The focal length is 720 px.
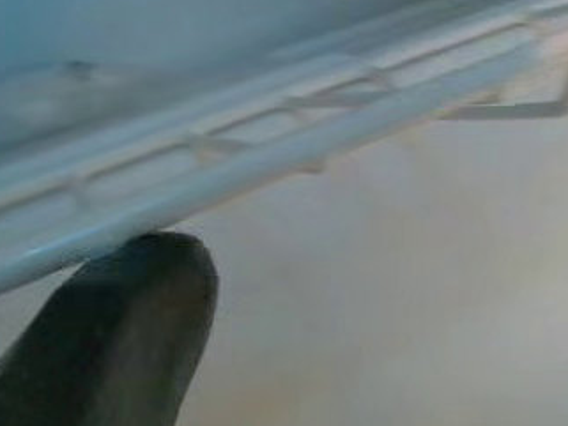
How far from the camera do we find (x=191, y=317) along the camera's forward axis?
9.1 centimetres

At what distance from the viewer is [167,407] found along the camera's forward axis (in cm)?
8.7

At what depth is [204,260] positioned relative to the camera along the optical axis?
93mm

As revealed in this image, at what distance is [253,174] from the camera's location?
0.332 feet

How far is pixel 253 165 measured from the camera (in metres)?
0.099

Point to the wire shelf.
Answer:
(223, 145)

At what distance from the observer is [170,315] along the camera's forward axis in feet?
0.279

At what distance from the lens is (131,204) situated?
9.4 centimetres

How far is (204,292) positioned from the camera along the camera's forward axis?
3.70 inches
